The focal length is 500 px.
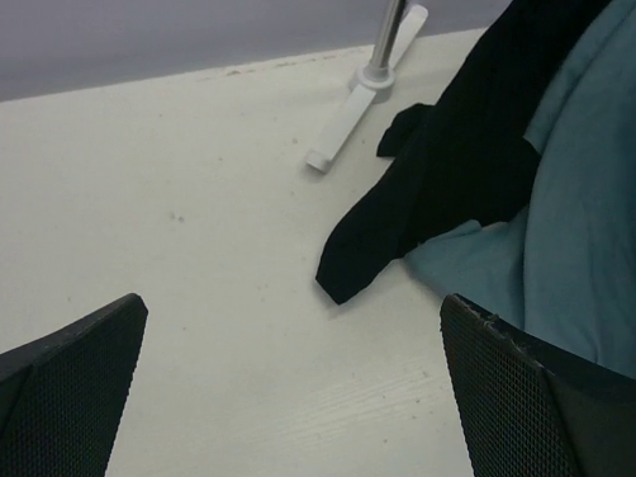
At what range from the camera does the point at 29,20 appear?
1.999ft

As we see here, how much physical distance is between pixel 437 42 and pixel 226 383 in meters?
0.606

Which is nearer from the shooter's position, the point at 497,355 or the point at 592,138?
the point at 497,355

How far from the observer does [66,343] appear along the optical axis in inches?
4.03

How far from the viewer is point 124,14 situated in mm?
640

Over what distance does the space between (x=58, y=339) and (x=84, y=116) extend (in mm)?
616

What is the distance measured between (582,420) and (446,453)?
0.427m

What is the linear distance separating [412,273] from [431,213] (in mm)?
74

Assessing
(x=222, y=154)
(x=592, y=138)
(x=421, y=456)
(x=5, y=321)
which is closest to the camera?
(x=421, y=456)

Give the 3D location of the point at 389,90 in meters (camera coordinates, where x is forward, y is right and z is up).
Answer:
(0.687, 0.099, 0.204)

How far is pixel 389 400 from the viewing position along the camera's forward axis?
47.8cm

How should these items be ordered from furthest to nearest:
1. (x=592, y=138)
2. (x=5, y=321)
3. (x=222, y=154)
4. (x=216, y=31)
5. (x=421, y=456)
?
(x=216, y=31)
(x=222, y=154)
(x=592, y=138)
(x=5, y=321)
(x=421, y=456)

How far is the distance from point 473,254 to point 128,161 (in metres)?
0.423

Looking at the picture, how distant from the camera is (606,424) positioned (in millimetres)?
68

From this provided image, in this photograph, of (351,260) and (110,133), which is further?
(110,133)

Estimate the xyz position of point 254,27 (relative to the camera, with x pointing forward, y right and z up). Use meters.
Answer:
(0.713, -0.092, 0.304)

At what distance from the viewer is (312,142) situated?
0.646 metres

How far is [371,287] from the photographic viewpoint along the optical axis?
0.541 m

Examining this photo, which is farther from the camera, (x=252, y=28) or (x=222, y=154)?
(x=252, y=28)

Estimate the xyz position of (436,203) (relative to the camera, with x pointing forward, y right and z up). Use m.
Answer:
(0.511, 0.122, 0.036)

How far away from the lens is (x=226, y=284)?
0.529 metres

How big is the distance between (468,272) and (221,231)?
278 mm

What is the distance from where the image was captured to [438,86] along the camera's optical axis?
72.2 cm
